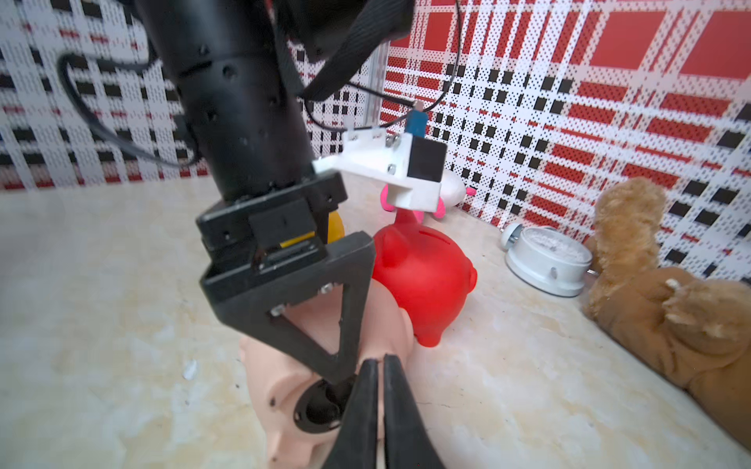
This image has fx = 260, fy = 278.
left or right from the gripper to the pale pink piggy bank at x=298, y=404:
left
fingertips to the red pig at x=423, y=267 along approach axis:
0.131 m
the pale pink piggy bank at x=298, y=404 forward distance from tips along the gripper's axis:
0.030 m
required lateral move for the red pig at x=423, y=267:
right
Up/down (gripper camera) from the gripper's centerline to the pale pink piggy bank at x=298, y=404:
down
